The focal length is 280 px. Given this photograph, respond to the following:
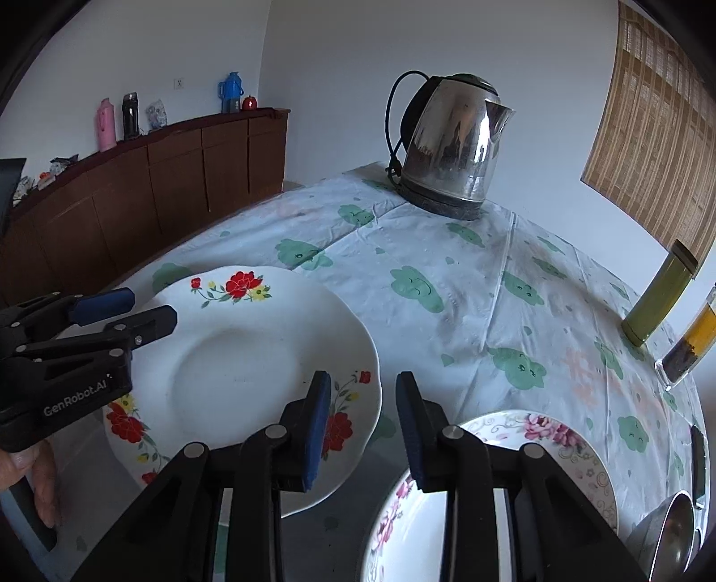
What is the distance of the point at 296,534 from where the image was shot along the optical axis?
10.4cm

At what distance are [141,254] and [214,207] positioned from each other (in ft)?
2.074

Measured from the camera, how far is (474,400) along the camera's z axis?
0.180 metres

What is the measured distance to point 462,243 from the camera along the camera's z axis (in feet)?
1.145

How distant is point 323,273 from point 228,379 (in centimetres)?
13.3

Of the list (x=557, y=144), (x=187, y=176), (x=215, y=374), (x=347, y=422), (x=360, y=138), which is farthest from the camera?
(x=360, y=138)

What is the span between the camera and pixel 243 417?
5.69 inches

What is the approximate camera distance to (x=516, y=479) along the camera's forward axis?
0.058 metres

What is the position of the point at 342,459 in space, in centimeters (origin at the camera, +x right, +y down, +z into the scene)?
(-0.9, 7.2, 11.8)

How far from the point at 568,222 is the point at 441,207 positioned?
1.424m

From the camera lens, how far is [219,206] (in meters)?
1.734

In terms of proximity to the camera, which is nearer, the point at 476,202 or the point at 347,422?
the point at 347,422

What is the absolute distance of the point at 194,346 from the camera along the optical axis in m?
0.169

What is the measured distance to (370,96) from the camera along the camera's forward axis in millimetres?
1420

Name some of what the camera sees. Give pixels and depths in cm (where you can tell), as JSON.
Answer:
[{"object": "steel bowl", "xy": [671, 528]}, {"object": "tea bottle", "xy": [689, 349]}, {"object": "green bottle", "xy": [657, 300]}, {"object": "steel kettle", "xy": [452, 143], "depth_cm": 35.7}, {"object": "pink-flowered plate", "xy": [503, 533]}]

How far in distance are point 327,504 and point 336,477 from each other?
0.098ft

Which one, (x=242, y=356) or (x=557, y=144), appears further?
(x=557, y=144)

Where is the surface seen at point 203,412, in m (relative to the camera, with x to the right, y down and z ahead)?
(-0.096, 0.064, 0.140)
